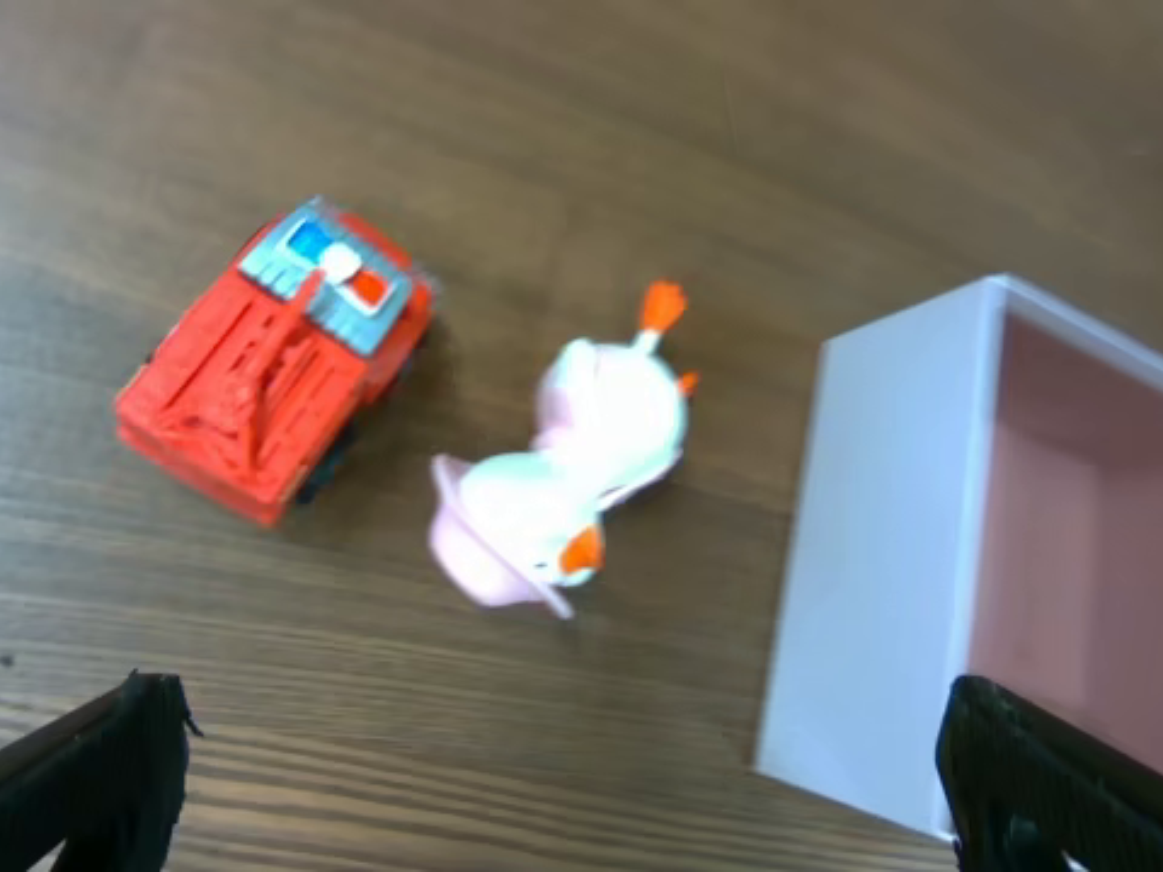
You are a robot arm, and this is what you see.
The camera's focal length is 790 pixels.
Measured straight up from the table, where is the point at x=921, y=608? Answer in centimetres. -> Around 7.4 centimeters.
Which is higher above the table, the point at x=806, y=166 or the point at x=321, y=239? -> The point at x=321, y=239.
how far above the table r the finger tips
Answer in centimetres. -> Around 18.4 centimeters.
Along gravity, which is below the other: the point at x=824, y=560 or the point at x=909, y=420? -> The point at x=824, y=560.
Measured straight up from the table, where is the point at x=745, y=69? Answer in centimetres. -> Around 0.0 centimeters.
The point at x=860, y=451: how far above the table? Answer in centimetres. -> Around 3.4 centimeters.
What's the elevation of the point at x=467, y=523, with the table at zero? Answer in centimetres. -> Around 4.2 centimeters.
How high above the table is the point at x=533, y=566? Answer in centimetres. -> Around 4.6 centimeters.
